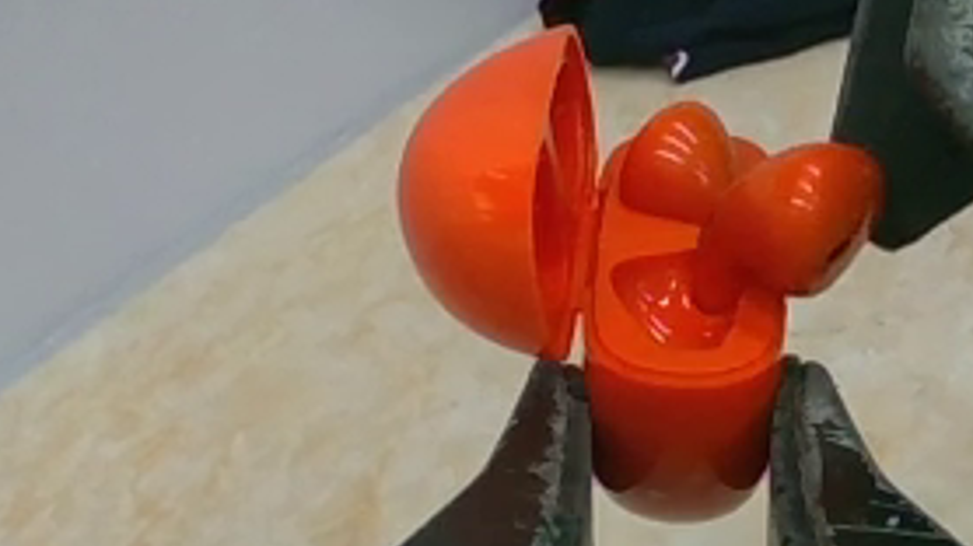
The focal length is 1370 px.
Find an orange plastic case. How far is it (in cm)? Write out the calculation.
Position in the image: (673, 257)
Endpoints: (399, 177), (781, 345)
Apparent size = √((781 − 399)² + (345 − 177)²) = 417 px
Real size ≈ 4.0 cm
Depth = focal length × real size ÷ apparent size = 1370 × 4.0 ÷ 417 = 13.1 cm
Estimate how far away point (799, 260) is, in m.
0.130
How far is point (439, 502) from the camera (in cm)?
54.2
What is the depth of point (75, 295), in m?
0.719
